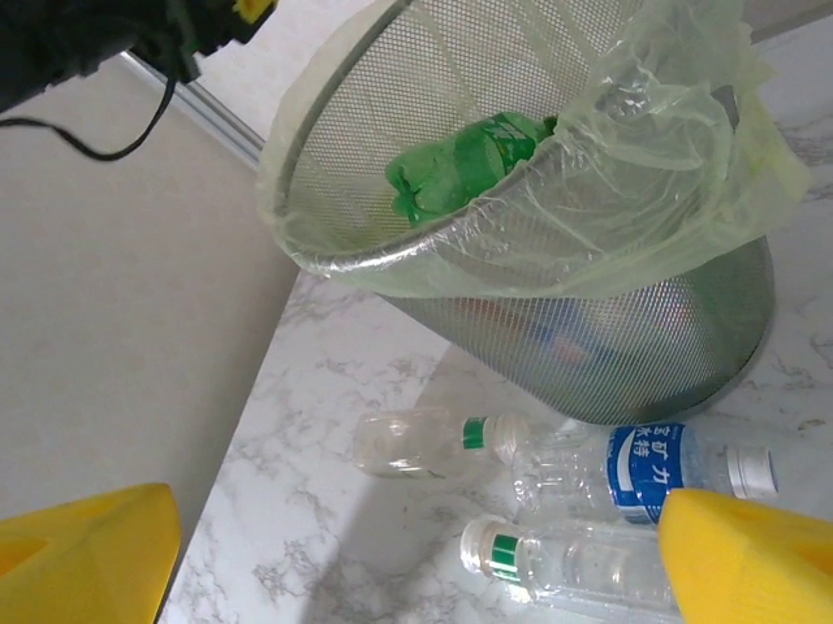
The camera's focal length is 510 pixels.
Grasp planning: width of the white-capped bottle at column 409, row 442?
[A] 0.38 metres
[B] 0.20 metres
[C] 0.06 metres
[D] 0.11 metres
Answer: C
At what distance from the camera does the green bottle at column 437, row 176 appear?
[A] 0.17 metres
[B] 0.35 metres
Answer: B
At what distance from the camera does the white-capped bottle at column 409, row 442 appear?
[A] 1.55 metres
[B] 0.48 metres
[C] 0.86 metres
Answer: B
